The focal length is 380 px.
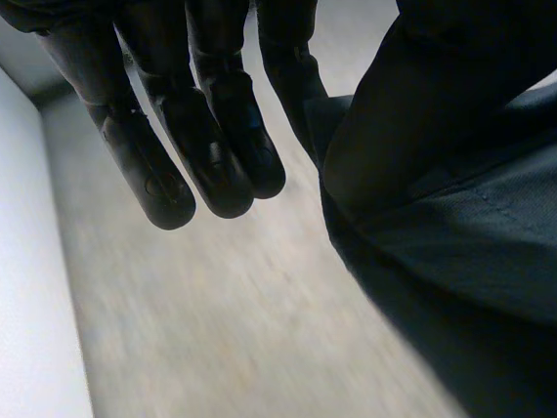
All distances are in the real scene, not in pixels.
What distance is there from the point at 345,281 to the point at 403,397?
219 mm

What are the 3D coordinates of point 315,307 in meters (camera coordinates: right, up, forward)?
(0.069, -0.185, 0.718)

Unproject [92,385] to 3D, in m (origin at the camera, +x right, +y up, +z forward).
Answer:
(-0.348, -0.330, 0.695)

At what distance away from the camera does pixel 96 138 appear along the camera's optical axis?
1.107 m

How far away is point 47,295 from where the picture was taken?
73.6 centimetres

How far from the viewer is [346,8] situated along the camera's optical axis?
1229mm

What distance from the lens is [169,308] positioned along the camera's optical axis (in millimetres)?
765

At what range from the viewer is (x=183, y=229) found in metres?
0.870

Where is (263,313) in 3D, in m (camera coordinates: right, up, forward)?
(-0.029, -0.201, 0.727)

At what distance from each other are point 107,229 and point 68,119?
0.490 metres

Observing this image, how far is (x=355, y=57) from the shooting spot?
1.084 m

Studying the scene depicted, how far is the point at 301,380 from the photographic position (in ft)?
2.129

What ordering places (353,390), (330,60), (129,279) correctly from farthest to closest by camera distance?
(330,60)
(129,279)
(353,390)

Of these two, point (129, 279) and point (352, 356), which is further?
point (129, 279)

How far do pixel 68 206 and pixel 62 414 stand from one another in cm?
53.9

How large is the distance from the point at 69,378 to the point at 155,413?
6.56 inches

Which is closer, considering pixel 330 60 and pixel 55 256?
pixel 55 256

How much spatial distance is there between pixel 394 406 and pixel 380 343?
0.102 meters

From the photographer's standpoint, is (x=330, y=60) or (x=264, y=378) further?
(x=330, y=60)

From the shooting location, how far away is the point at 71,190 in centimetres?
100.1

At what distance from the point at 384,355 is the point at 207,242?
425 mm

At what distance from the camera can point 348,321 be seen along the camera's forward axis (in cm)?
69.3

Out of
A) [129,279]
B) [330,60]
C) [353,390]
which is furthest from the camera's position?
[330,60]
